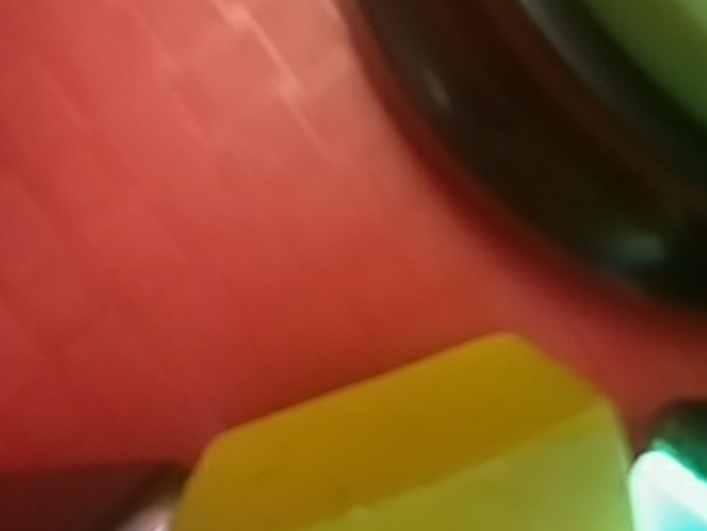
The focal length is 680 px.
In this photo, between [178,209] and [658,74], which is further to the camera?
[178,209]

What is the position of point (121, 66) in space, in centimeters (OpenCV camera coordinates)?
(-2.1, -1.8, 6.3)

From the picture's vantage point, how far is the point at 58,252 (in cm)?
6.4

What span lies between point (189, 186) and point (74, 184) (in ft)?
0.034

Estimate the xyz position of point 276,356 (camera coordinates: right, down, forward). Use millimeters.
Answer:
(-7, 9, 65)

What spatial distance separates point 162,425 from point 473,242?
34mm

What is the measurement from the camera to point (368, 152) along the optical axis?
6.4 centimetres

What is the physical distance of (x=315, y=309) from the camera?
0.065 m

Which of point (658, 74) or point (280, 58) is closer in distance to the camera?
point (658, 74)

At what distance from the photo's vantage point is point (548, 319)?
6.5 cm

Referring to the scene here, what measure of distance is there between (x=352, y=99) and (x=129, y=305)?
1.11 inches

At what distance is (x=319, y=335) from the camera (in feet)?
0.213

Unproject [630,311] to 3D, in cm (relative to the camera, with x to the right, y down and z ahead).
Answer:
(2.8, 0.5, 6.5)

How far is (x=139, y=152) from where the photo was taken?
6.3cm

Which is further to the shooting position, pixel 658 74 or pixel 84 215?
pixel 84 215

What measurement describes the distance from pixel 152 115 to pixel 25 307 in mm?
21

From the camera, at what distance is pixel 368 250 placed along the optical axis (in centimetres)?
6.4

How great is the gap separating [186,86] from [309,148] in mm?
12

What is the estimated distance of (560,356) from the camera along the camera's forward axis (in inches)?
2.59

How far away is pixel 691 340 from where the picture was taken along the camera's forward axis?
0.065m
